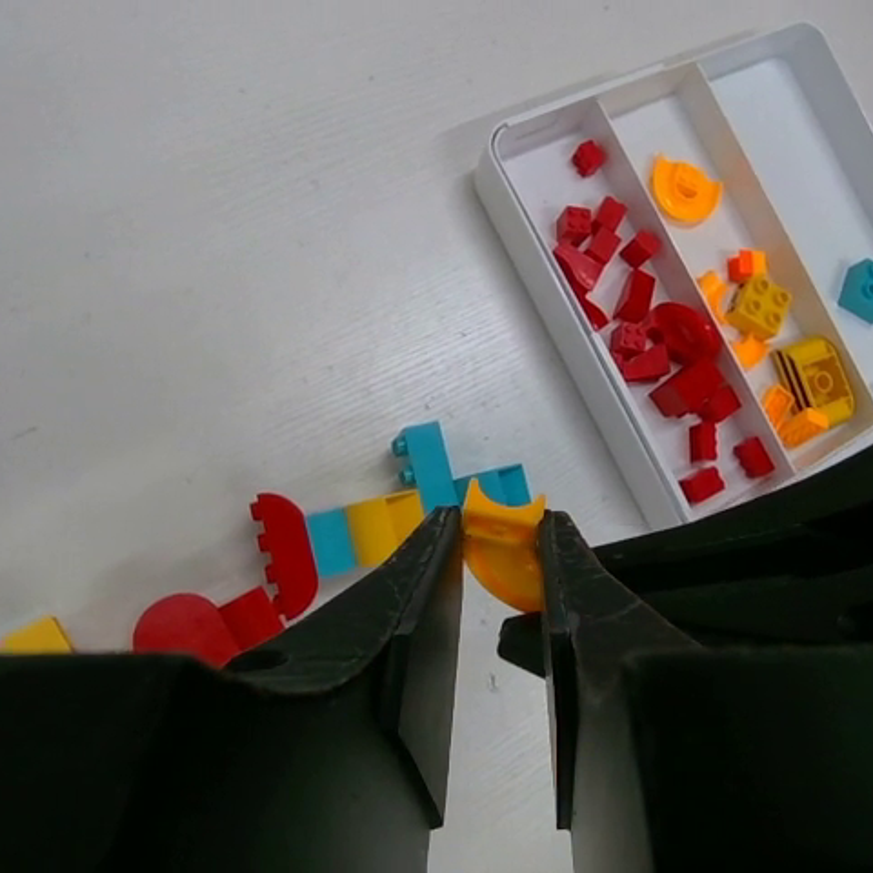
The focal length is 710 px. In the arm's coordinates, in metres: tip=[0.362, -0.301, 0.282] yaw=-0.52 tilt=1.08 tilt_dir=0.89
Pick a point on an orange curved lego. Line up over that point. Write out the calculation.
Orange curved lego: pixel (499, 531)
Where the gripper would land: (499, 524)
Error right in the image ≈ -0.002 m
Error up in the image ≈ -0.002 m
Image right, in the arm's axes = (cos(yaw), sin(yaw)) = (cos(-0.52), sin(-0.52)) = (0.868, -0.497)
Image up, in the arm's axes = (-sin(yaw), cos(yaw)) = (0.497, 0.868)
Move = error right × image right + error up × image up = -0.002 × (0.868, -0.497) + (-0.002) × (0.497, 0.868) = (-0.003, -0.001) m
New position = tip + move = (0.362, -0.301) + (-0.003, -0.001) = (0.359, -0.302) m
Length of the move = √((-0.003)² + (-0.001)²) = 0.003 m
Lined up to begin with (within 0.02 m)? 0.003 < 0.02, so yes
